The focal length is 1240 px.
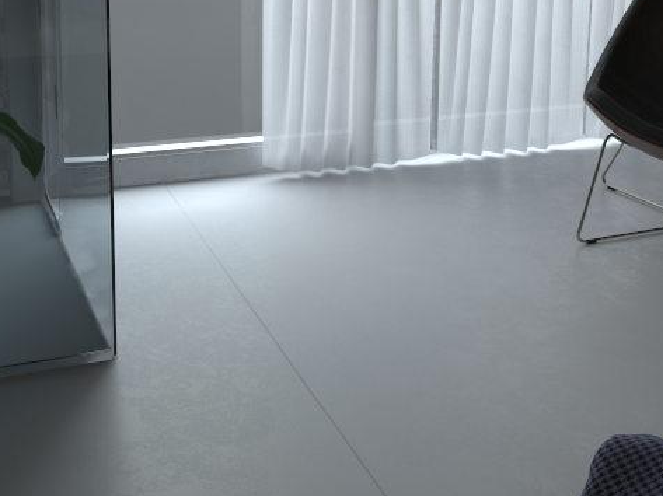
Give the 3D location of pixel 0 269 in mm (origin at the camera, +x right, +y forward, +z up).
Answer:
(-701, 2792, -38)

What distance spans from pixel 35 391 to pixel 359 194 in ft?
4.86

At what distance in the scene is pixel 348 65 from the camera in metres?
4.09

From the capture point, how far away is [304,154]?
4.20 m

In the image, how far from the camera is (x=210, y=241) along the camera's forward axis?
3.63 m

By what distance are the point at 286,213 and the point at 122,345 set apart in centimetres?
96

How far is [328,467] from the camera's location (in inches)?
98.8

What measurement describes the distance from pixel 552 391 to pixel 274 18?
1.74 metres

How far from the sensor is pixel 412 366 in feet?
9.51

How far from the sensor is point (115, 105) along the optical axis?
4034 mm

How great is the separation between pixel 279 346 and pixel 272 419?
340 millimetres

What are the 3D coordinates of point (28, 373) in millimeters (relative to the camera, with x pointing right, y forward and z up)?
(-656, 2892, -264)

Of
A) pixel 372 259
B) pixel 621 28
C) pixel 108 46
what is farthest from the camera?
pixel 621 28

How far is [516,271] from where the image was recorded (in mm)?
3417

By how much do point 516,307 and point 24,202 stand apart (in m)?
1.23

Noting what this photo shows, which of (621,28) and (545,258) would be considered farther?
(621,28)

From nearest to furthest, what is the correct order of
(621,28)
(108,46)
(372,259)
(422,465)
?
(422,465)
(108,46)
(372,259)
(621,28)

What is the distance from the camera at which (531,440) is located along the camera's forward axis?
2.58 metres

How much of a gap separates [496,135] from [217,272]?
1.38 m

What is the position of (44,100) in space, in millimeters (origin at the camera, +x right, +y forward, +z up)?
(-604, 2690, 316)

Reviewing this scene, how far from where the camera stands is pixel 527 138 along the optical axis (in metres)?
4.41

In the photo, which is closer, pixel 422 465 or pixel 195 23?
pixel 422 465

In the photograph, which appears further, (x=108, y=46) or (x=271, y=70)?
(x=271, y=70)
